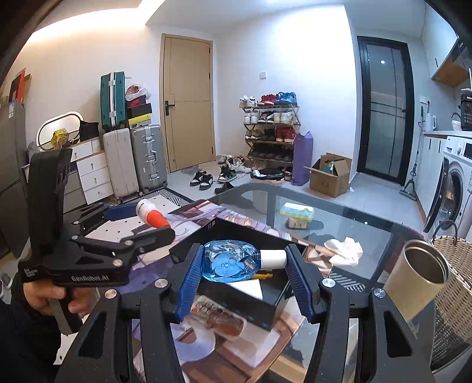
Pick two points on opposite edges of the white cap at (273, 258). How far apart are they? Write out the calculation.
Physical size ≈ 1.2 cm
Opposite edges: (273, 249), (273, 269)
Size in pixels = 269 - 249 = 20 px
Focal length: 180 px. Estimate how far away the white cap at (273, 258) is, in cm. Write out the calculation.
Distance from the camera = focal length × physical size / size in pixels = 180 × 1.2 / 20 = 10.8 cm
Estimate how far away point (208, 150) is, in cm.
286.9
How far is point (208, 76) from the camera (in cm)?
234.3
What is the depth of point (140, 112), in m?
1.536
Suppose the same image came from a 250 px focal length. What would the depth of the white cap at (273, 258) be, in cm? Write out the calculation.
Distance from the camera = focal length × physical size / size in pixels = 250 × 1.2 / 20 = 15.0 cm
